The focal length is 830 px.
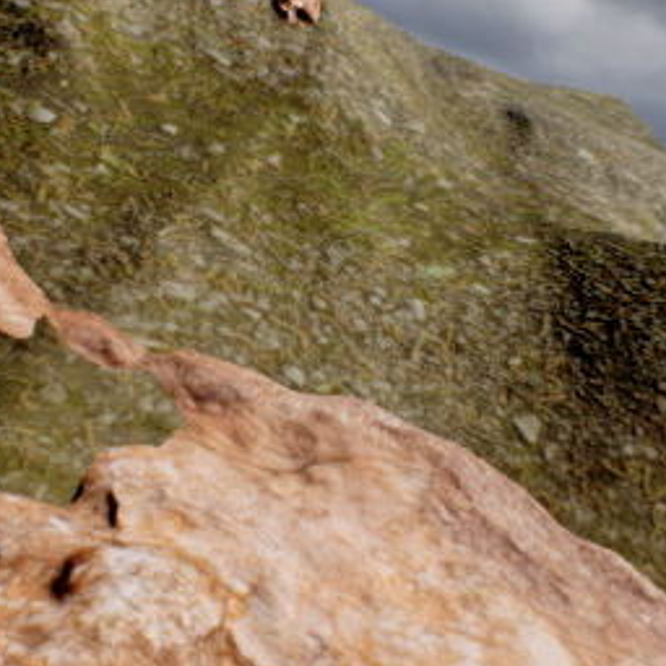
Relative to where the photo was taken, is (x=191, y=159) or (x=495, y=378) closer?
(x=495, y=378)

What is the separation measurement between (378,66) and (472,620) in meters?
49.6

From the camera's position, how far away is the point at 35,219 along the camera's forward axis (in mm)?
33970

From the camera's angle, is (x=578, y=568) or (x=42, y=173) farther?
(x=42, y=173)

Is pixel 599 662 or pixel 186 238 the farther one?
pixel 186 238

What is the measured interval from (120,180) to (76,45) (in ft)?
39.5

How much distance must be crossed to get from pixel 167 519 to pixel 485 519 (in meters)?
10.7

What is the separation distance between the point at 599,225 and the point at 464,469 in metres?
30.9

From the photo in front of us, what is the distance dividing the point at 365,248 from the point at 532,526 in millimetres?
16910

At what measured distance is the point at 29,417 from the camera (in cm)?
2556

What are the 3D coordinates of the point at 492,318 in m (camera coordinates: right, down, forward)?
(7.74, -0.94, 40.35)

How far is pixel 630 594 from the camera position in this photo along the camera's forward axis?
28.0m

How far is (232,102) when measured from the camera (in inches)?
1894

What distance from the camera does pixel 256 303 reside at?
34.7 meters

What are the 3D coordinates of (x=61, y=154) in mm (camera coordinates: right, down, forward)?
(-12717, -8532, 38319)

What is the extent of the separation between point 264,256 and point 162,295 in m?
6.42

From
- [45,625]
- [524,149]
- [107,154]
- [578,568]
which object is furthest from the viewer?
[524,149]

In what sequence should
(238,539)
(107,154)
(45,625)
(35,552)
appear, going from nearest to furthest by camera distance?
1. (45,625)
2. (35,552)
3. (238,539)
4. (107,154)

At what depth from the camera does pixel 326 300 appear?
37.0 metres

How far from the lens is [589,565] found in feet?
93.9

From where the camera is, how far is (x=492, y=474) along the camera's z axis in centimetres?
3108

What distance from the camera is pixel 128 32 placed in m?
49.5

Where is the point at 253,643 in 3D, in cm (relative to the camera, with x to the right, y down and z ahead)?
(-185, 708, 2042)
